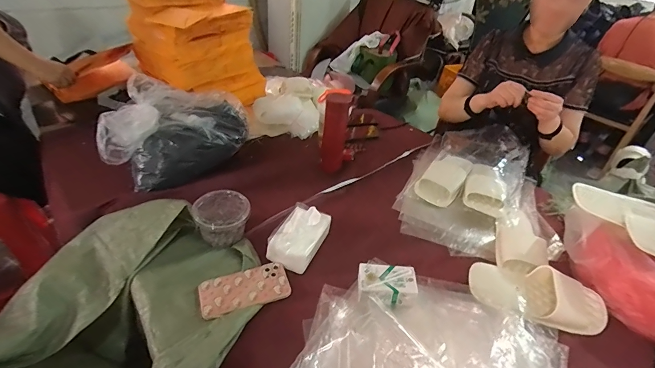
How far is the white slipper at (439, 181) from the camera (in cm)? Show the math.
Edges: (455, 156), (429, 203)
Actual span across the line of sight: about 15.3 cm
Span in the image = sqrt((455 - 429)^2 + (203 - 156)^2) = 54 px
Focal length: about 340 px
Depth = focal length * actual span / span in the image = 340 * 15.3 / 54 = 96.3 cm
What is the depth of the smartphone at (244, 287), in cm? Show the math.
Edges: (199, 303), (287, 278)
Actual span across the line of sight: about 17.6 cm
Span in the image = sqrt((287 - 199)^2 + (303 - 278)^2) = 91 px
Depth = focal length * actual span / span in the image = 340 * 17.6 / 91 = 65.8 cm
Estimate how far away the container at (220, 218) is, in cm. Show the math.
Edges: (190, 212), (250, 212)
Actual span across the line of sight: about 13.0 cm
Span in the image = 250 - 190 = 60 px
Depth = focal length * actual span / span in the image = 340 * 13.0 / 60 = 73.7 cm
